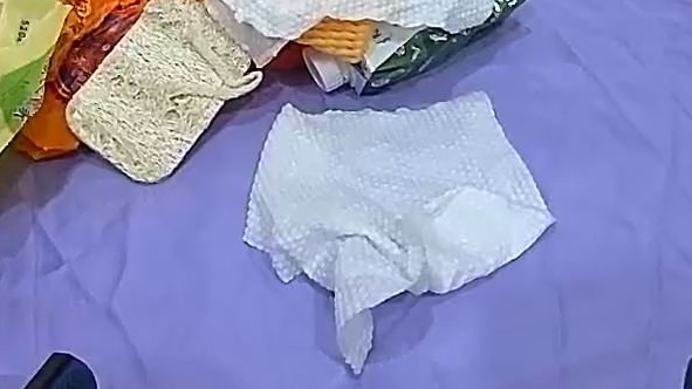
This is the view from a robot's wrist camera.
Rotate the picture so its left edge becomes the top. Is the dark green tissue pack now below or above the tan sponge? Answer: Below
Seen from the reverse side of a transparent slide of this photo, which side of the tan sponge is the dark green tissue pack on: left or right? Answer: Left
